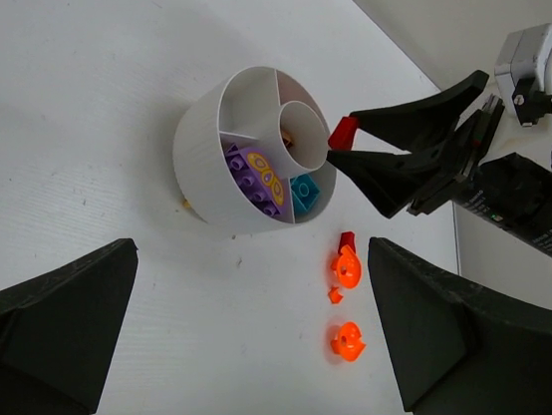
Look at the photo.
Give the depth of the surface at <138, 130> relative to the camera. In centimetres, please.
It's roughly 35.0 cm from the lens.
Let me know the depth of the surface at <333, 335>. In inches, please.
19.2 in.
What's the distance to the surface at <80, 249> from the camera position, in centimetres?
Maybe 29.7 cm.
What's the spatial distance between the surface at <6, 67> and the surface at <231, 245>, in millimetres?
I get 244 mm.
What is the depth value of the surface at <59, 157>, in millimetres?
298 mm from the camera.
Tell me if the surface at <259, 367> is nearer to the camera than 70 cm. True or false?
true
